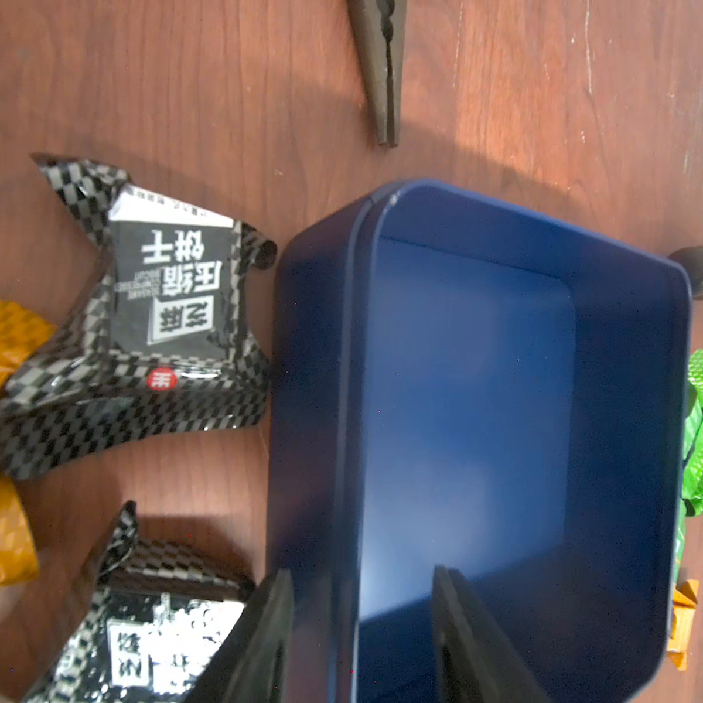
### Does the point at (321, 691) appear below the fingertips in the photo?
yes

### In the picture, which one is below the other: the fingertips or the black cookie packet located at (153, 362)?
the fingertips

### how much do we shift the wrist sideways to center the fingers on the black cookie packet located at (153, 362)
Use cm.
left: 5.4 cm

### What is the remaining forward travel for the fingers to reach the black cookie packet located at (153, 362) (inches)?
1.1 in

